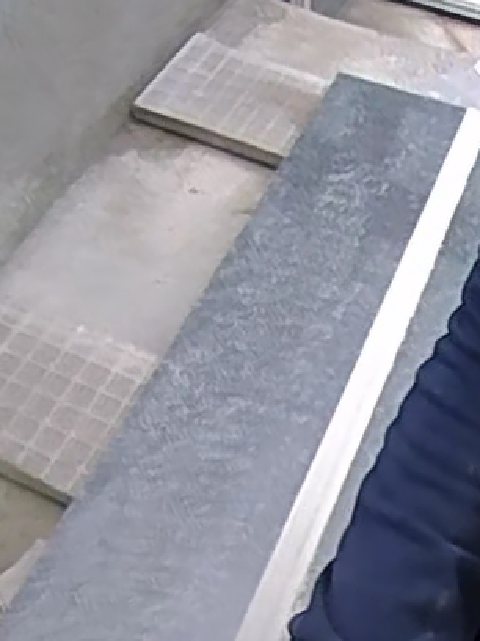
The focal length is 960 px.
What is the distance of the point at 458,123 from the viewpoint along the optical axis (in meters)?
0.926

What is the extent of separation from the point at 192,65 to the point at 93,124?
168 mm

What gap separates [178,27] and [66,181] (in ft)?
0.750

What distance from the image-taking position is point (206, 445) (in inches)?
26.64

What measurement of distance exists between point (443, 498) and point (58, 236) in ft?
1.690

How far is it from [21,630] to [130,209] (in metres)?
0.417

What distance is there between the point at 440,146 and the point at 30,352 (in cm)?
43.1

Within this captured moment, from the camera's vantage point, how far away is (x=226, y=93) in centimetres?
95.4

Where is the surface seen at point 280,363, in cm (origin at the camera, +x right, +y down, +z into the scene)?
(3.0, 3.2, 72.9)

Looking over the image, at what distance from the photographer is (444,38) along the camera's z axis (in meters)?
2.286

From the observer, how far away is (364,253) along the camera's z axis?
0.800m

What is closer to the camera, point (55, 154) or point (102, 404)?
point (102, 404)

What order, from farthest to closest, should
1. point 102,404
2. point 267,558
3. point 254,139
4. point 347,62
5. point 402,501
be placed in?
point 347,62 > point 254,139 > point 102,404 > point 267,558 > point 402,501

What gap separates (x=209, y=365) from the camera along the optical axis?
71.8 cm

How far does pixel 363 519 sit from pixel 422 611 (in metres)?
0.047

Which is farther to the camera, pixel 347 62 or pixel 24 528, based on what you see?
pixel 347 62

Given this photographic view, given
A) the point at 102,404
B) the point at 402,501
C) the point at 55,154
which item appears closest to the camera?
the point at 402,501

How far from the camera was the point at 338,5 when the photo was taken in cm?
232.5

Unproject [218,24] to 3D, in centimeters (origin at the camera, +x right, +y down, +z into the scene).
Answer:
(-2.4, -33.0, 105.2)

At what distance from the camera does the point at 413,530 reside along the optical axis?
413mm

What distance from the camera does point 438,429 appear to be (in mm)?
435

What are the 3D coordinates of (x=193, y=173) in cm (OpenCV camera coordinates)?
(-4.5, -14.2, 91.5)

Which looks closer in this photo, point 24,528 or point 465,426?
point 465,426
